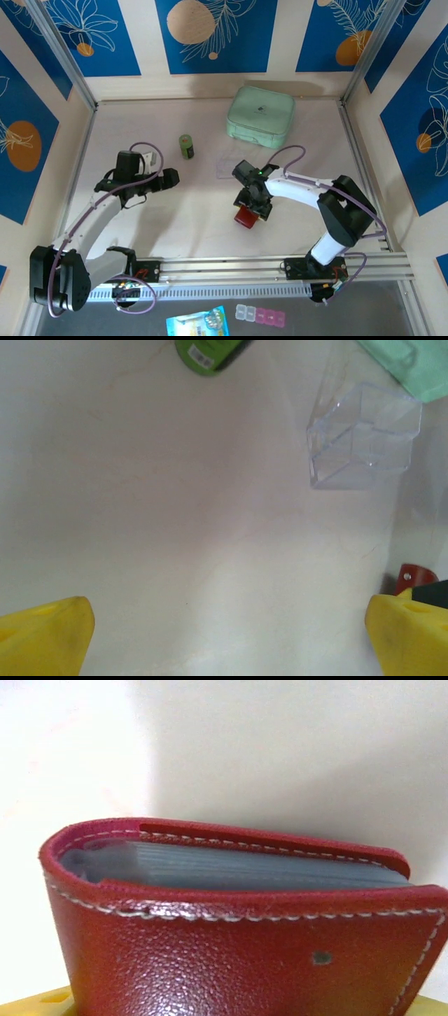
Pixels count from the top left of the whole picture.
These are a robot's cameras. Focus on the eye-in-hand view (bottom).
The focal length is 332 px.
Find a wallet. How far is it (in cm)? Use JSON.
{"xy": [243, 974], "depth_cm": 5.1}
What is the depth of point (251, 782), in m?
0.080
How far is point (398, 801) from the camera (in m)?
0.078
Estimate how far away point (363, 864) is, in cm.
6.7
